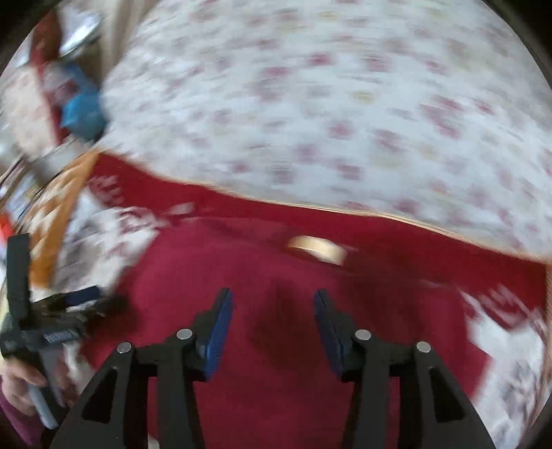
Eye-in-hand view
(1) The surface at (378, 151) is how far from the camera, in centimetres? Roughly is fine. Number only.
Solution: 23
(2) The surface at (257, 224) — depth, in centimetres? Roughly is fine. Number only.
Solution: 26
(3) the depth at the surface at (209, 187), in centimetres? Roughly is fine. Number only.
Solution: 38
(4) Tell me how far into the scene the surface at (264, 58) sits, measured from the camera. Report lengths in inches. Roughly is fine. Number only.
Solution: 9
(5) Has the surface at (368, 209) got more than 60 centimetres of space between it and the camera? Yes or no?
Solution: No
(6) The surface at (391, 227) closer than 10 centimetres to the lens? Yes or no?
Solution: No
